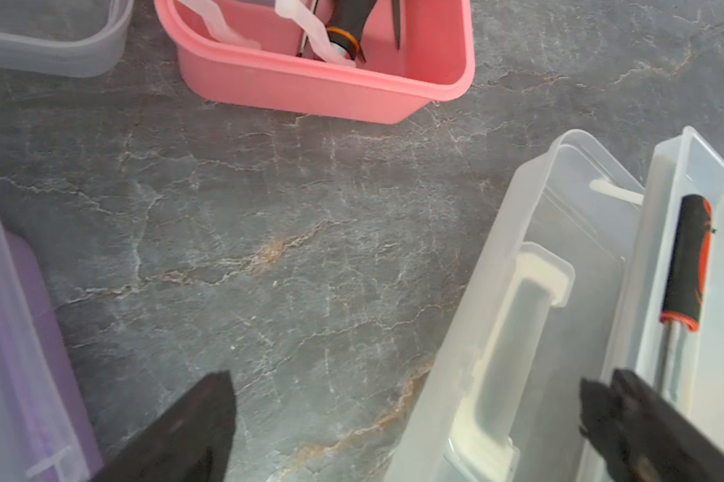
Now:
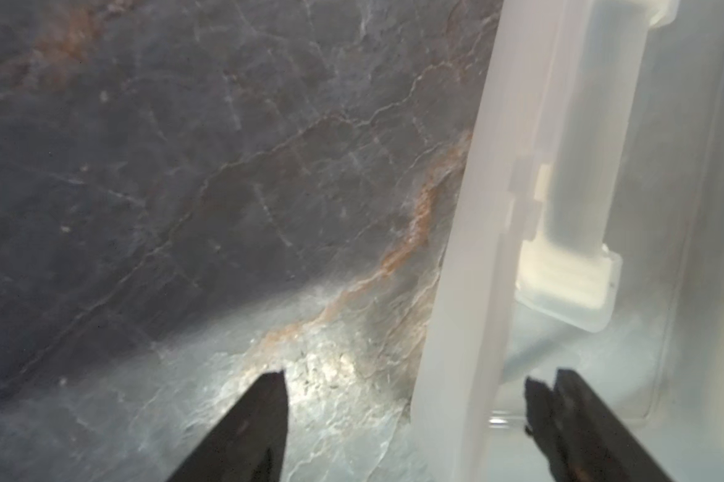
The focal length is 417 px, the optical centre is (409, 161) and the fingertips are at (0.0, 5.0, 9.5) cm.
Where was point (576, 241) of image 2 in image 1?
[492, 428]
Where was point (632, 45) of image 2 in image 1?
[540, 313]
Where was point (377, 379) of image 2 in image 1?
out of view
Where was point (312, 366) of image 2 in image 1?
[321, 481]
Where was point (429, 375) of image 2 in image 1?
out of view
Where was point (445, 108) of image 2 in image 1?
[432, 331]
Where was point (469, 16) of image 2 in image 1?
[454, 282]
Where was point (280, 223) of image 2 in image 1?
[331, 376]
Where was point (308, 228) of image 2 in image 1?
[344, 384]
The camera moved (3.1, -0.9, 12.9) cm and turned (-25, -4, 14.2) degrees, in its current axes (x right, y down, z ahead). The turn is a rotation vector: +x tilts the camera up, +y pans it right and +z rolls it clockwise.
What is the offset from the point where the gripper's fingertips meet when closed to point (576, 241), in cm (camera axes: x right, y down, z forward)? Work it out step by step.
Match in image 1: (492, 428)
Lens distortion: small, but non-square pixels can throw off triangulation
Depth by eye ≈ 17.8 cm
Right of the camera ≈ 7.1 cm
Down from the camera ≈ 3.2 cm
From the fingertips = (right, down, depth) − fingertips = (7.1, 3.2, 17.8) − (0.0, 5.0, 9.5) = (7.1, -1.8, 8.3) cm
If I closed now, would that point be between the fingertips? no
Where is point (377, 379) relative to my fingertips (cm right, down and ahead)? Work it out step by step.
Match in image 1: out of view, so can't triangulate
Depth by eye ≈ 14.8 cm
Right of the camera ≈ -1.2 cm
Down from the camera ≈ 7.3 cm
From the fingertips = (right, down, depth) − fingertips = (-1.2, 7.3, 14.8) − (0.0, 5.0, 9.5) = (-1.2, 2.3, 5.3) cm
If I closed now, would that point be between the fingertips? no
